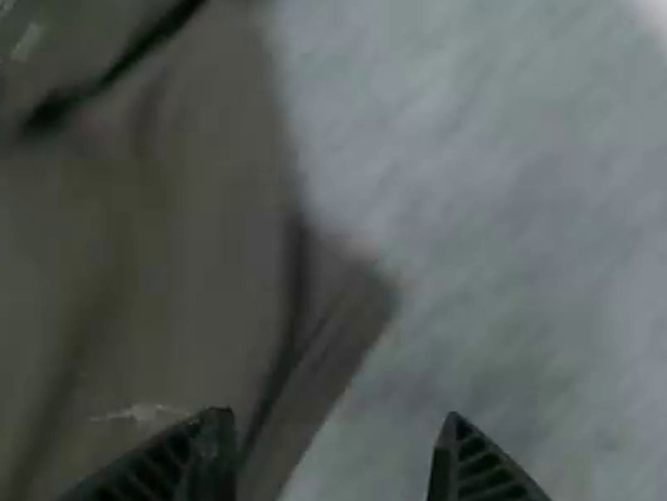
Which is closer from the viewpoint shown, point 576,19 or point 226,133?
point 226,133

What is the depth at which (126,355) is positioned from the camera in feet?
0.806

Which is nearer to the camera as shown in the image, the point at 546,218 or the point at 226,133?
the point at 226,133

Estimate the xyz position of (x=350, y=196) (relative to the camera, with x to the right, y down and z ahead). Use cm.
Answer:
(0.6, -2.0, 27.5)

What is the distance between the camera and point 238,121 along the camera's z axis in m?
0.261

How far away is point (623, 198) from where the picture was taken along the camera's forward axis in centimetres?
32.2

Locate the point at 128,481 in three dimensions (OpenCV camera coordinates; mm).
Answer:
(-29, 33, 103)

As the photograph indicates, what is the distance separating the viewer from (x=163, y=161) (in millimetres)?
254

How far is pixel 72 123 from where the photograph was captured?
246mm

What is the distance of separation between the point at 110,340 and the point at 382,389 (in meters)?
0.101

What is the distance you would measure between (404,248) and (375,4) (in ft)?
0.295

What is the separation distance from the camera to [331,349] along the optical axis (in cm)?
27.0

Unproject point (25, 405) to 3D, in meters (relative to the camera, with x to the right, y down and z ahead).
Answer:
(-0.098, 0.049, 0.231)

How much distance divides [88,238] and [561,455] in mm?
203

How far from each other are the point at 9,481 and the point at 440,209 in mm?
179

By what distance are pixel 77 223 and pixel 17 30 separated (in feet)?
0.205

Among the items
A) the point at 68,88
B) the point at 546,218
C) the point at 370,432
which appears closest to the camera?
the point at 68,88

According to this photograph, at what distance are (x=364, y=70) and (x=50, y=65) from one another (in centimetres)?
10.9

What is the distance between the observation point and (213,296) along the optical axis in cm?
25.4

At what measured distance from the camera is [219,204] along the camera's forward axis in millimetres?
258

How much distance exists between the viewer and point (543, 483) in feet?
0.992

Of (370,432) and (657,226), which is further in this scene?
(657,226)

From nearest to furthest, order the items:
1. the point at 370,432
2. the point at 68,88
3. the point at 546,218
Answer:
the point at 68,88 → the point at 370,432 → the point at 546,218
